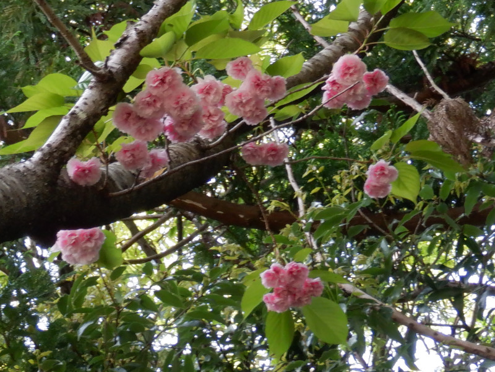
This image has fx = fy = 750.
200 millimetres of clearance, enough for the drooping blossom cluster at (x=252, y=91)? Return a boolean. True
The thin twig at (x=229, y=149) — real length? 360 millimetres
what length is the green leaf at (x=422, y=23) 89 millimetres
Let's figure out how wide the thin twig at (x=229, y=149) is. 5 millimetres
